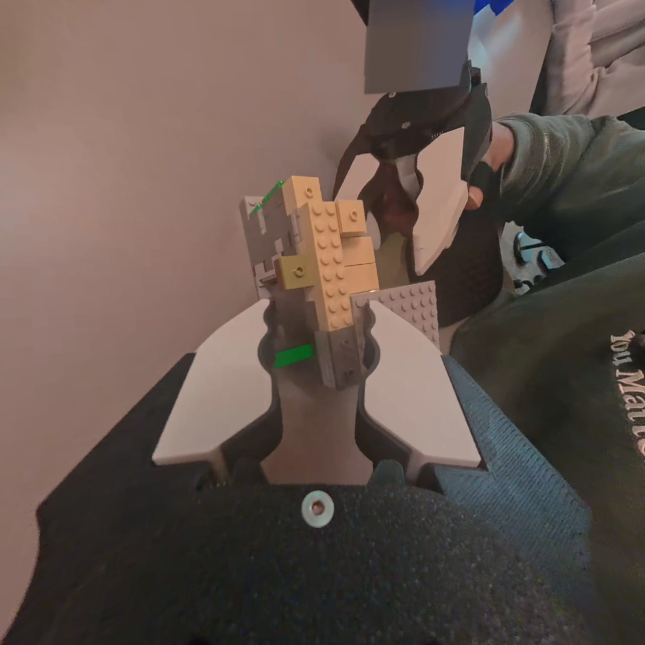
The z-distance from the camera to the spot at pixel (54,140) is 6.0 in.
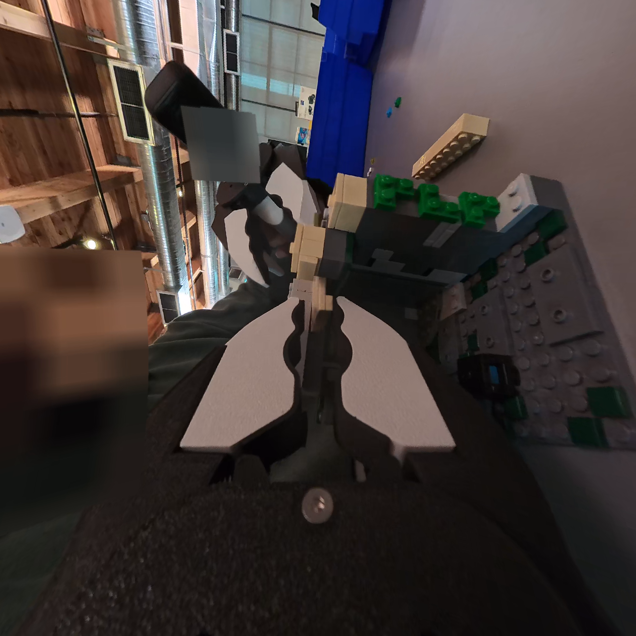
The z-distance from the camera to the spot at pixel (231,246) is 8.8 in.
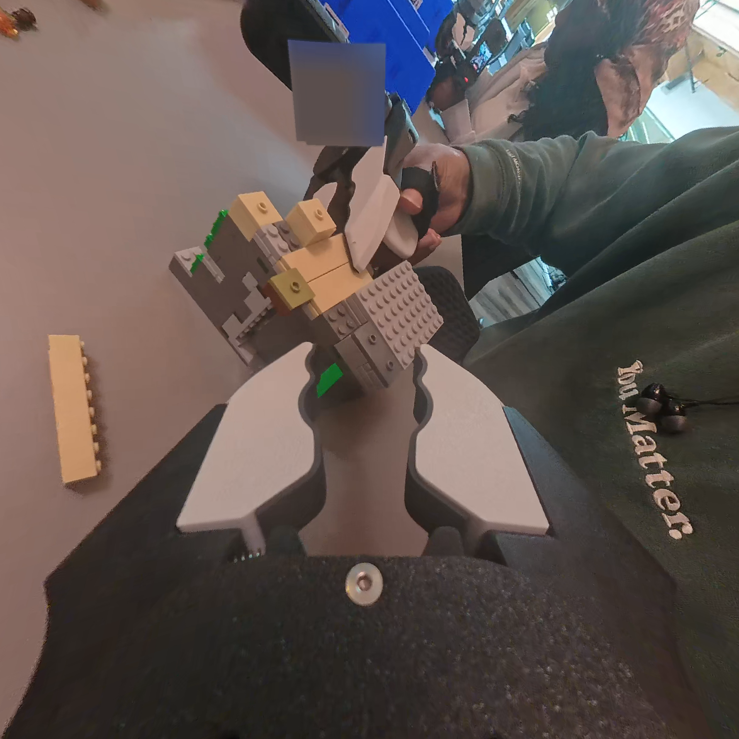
The z-distance from the camera to the spot at pixel (276,381) is 4.0 in.
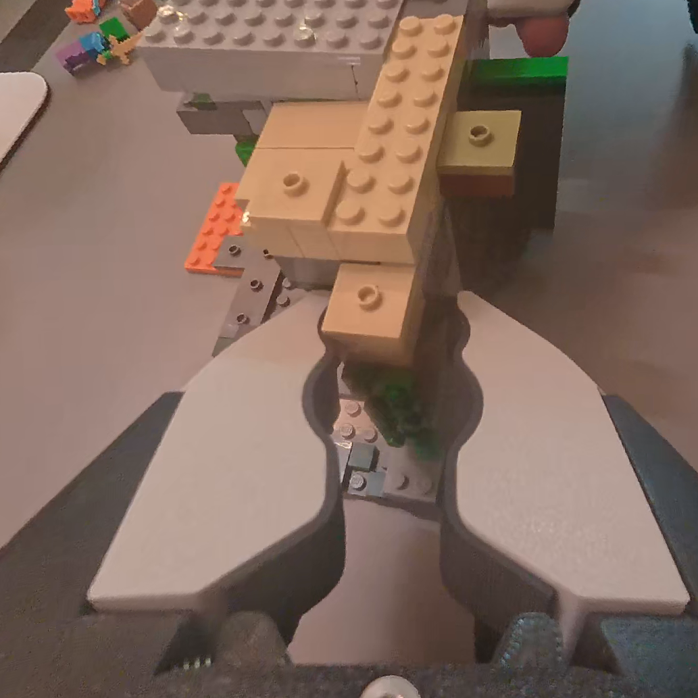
The z-distance from the camera to the spot at pixel (306,307) is 4.7 in.
